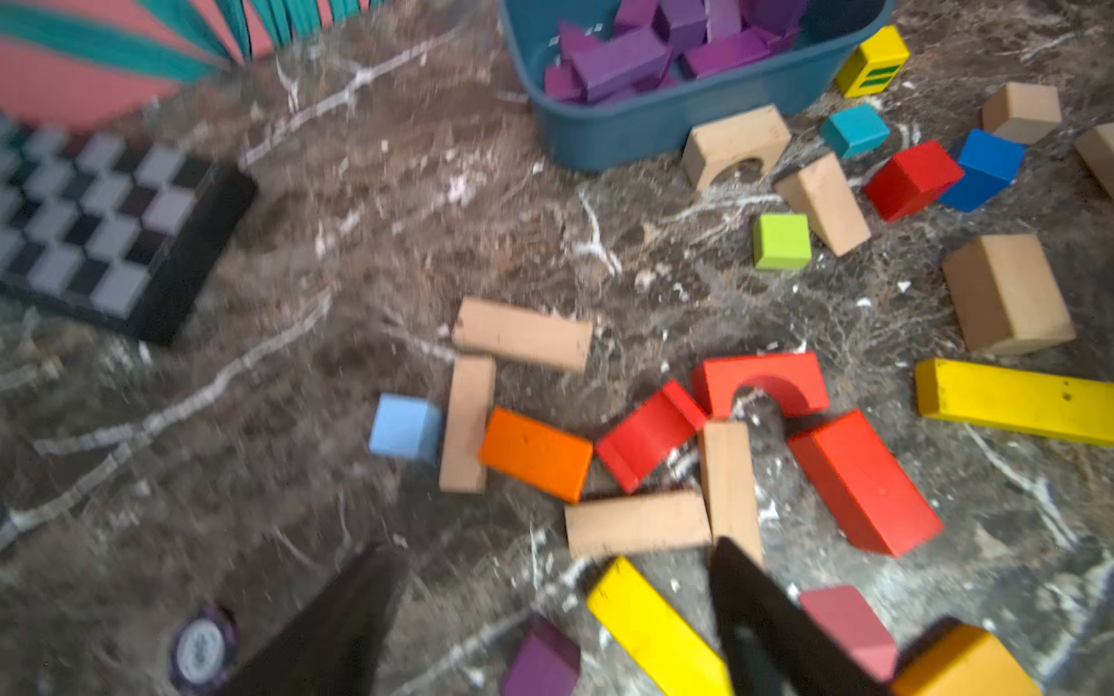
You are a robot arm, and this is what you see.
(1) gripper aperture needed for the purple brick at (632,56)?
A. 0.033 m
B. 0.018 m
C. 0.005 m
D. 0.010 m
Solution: A
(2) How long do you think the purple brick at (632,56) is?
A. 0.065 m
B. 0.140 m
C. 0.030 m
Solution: A
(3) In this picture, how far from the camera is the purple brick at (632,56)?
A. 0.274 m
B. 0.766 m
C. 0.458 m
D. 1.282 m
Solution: A
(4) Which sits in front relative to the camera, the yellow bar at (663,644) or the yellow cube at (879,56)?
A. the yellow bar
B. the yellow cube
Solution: A
